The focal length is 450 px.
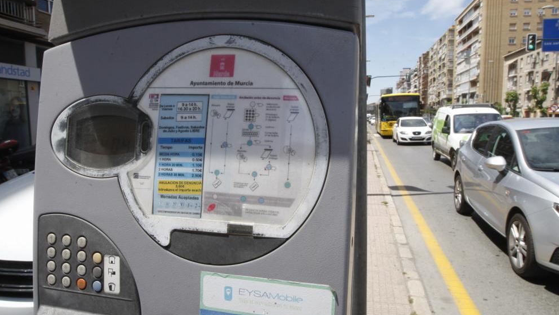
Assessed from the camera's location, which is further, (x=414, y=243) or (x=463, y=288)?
(x=414, y=243)

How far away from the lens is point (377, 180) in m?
11.2

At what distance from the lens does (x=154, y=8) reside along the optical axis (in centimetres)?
138

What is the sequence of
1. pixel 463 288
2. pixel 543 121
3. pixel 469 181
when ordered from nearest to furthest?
pixel 463 288, pixel 543 121, pixel 469 181

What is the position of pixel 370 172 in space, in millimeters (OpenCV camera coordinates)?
(2611, 441, 12784)

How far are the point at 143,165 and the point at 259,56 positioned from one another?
0.49 m

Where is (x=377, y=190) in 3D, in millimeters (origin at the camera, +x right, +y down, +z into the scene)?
(2143, 721, 9755)

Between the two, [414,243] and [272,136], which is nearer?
[272,136]

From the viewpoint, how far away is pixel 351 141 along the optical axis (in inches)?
47.7

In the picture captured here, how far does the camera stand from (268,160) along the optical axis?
128 centimetres

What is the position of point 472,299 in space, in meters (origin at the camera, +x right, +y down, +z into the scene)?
(1.81, 1.33, 4.18)

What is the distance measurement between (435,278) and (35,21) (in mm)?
17540

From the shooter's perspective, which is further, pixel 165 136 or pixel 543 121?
pixel 543 121

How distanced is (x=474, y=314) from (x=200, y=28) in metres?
3.63

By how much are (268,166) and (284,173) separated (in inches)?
2.1

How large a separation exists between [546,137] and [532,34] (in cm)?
2262

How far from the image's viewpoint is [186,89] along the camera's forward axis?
137cm

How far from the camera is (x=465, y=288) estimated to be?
175 inches

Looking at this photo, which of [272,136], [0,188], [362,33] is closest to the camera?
[272,136]

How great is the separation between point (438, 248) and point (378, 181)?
5.37 meters

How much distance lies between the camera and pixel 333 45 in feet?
4.04

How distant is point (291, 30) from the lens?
4.17ft

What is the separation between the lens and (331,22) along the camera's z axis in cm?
125
